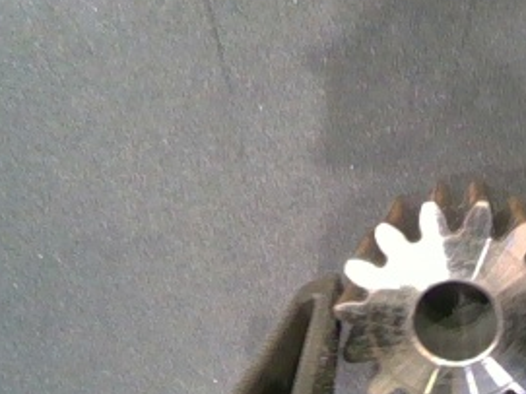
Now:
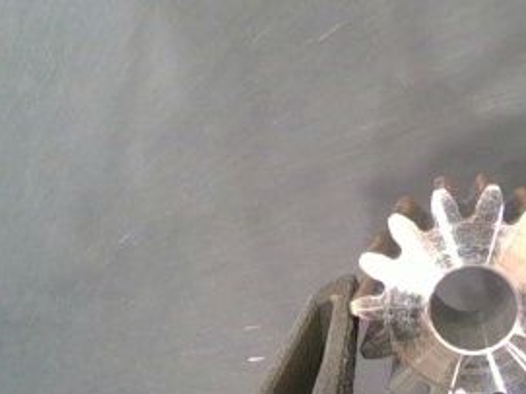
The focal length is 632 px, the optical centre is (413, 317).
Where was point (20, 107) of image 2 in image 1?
out of view
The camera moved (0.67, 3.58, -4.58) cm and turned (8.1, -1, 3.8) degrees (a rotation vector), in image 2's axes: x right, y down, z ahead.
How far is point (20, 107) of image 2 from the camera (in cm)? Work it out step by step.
In image 1: out of view, so can't triangulate
Estimated depth ≈ 18.1 cm
